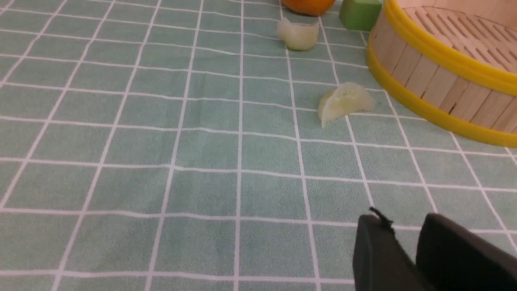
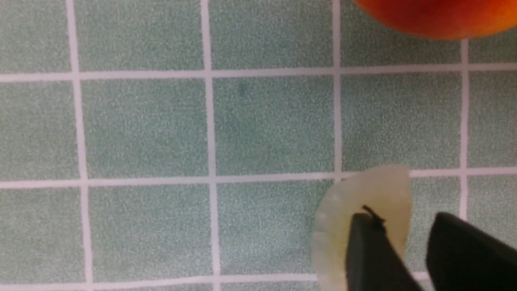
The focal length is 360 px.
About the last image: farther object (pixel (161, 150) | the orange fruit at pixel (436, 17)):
pixel (161, 150)
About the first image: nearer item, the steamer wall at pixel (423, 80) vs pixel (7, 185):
pixel (7, 185)
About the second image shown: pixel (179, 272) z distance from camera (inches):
5.5
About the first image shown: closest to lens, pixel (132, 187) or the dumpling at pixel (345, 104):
pixel (132, 187)
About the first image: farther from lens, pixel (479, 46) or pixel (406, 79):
pixel (479, 46)
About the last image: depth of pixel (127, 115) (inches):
5.4
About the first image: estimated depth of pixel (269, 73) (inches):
14.0
